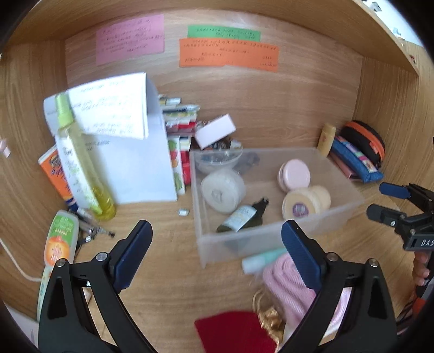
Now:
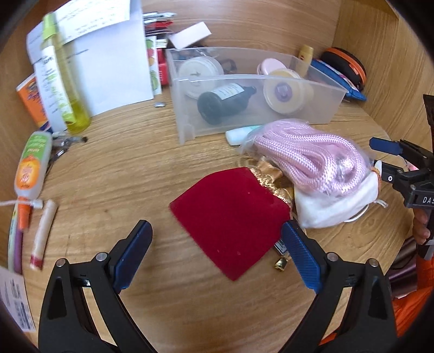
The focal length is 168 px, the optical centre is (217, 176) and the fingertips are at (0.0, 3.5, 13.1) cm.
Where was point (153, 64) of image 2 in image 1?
[176, 166]
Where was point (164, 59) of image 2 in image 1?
[188, 160]
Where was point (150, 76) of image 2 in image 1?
[173, 177]
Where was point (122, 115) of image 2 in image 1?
[146, 216]
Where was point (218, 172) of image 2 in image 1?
[232, 311]
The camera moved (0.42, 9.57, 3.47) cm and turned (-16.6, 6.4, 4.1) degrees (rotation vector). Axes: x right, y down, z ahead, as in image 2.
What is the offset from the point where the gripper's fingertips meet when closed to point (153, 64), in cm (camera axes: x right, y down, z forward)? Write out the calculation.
Match in image 1: (176, 166)
Lens distortion: too large to triangulate
Depth ≈ 21.3 cm
Right of the camera ≈ -10.5 cm
Down from the camera ≈ -18.2 cm
From the fingertips = (right, down, depth) − fingertips = (-10.5, -18.2, 21.3) − (0.0, 3.5, 13.1) = (-10.5, -21.7, 8.2) cm
Between the fingers? no
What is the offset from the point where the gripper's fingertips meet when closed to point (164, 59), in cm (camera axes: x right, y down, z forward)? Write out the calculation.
Match in image 1: (188, 160)
Lens distortion: too large to triangulate
Depth ≈ 21.8 cm
Right of the camera ≈ -8.8 cm
Down from the camera ≈ -19.5 cm
From the fingertips = (right, down, depth) − fingertips = (-8.8, -19.5, 21.8) − (0.0, 3.5, 13.1) = (-8.8, -23.0, 8.7) cm
Between the fingers? no
